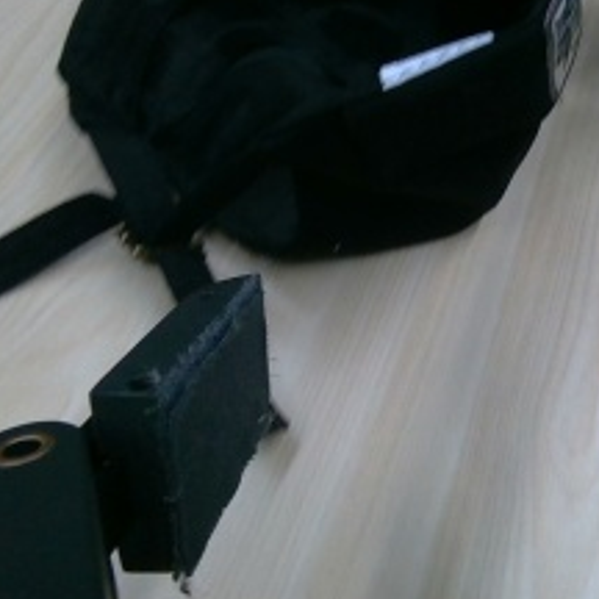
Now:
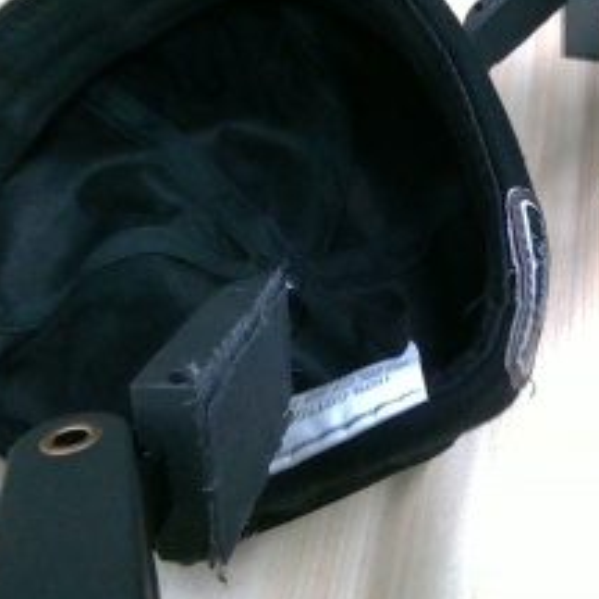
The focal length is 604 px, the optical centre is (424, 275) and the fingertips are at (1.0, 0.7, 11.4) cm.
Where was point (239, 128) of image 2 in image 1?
[347, 8]
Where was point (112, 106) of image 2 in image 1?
out of view
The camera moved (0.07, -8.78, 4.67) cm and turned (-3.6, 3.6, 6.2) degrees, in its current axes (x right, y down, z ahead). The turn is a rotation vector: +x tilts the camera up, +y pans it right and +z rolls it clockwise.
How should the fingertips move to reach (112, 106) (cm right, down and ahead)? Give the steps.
Same point in image 1: out of view, so can't triangulate
Estimated depth ≈ 21.5 cm
Right of the camera = (x - centre x) · depth / focal length = (112 - 424) · 21.5 / 604 = -11.1 cm
Down from the camera = (y - centre y) · depth / focal length = (106 - 275) · 21.5 / 604 = -6.0 cm
From the fingertips = (right, down, depth) - fingertips = (-11.1, -6.0, 21.5) - (1.0, 0.7, 11.4) = (-12.1, -6.7, 10.1) cm
Between the fingers? no
